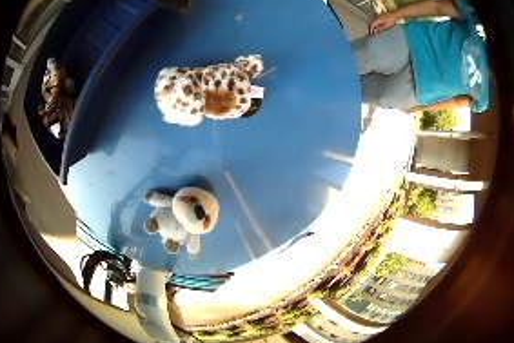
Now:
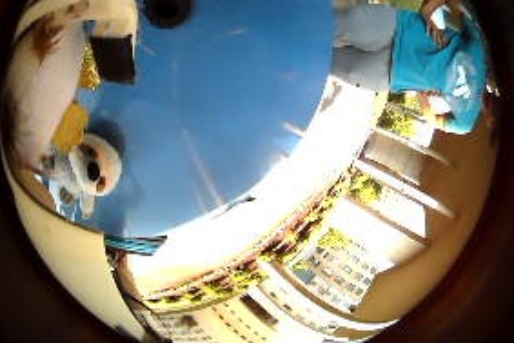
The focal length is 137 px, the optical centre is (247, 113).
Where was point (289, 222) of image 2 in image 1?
[344, 255]
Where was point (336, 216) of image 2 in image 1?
[394, 239]
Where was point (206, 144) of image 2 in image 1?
[279, 192]
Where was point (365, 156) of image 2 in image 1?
[416, 166]
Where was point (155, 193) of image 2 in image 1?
[238, 235]
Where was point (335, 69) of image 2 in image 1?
[365, 98]
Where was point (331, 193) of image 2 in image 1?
[387, 216]
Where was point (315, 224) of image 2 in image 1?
[372, 252]
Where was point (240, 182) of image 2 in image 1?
[304, 219]
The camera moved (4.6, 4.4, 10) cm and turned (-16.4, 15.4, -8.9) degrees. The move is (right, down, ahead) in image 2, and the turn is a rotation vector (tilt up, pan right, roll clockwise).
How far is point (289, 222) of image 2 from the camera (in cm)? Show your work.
In image 1: (344, 255)
Lens distortion: too large to triangulate
Depth ~ 344.5 cm
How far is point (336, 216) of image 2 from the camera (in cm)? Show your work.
In image 1: (394, 239)
Lens distortion: too large to triangulate
Depth ~ 455.0 cm
